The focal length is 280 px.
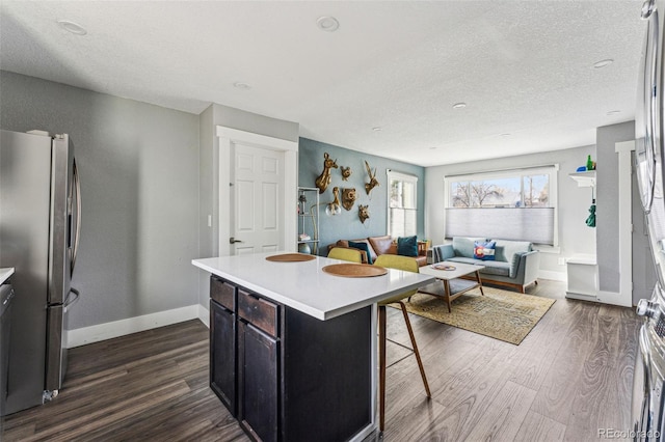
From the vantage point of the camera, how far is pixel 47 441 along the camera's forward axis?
158cm

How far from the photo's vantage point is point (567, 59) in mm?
2254

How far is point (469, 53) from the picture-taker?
217 cm

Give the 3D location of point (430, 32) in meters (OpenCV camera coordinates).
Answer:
(0.66, -1.27, 1.92)

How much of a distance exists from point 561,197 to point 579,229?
648 millimetres

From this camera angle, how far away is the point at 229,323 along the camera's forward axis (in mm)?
1708

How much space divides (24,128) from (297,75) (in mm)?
2400

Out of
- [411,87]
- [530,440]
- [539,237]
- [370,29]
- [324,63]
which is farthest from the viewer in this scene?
[539,237]

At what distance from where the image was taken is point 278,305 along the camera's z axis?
1.30 meters

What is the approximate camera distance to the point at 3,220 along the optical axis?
69.1 inches

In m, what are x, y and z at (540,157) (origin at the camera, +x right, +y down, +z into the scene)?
(4.04, -1.24, 5.53)

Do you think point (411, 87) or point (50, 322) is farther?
point (411, 87)

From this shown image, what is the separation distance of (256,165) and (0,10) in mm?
2132

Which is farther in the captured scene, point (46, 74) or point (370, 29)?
point (46, 74)

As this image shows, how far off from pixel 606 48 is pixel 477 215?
178 inches

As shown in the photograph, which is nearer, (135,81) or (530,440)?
(530,440)

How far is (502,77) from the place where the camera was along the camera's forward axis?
2533 mm

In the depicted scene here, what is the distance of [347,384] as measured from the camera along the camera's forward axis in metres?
1.48

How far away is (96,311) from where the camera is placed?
9.15 feet

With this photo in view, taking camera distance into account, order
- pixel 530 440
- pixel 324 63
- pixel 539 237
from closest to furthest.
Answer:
pixel 530 440 < pixel 324 63 < pixel 539 237

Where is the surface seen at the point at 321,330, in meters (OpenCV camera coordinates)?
(-0.05, 0.53, 1.37)

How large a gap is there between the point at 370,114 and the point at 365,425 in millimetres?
3093

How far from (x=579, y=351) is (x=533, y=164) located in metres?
4.19
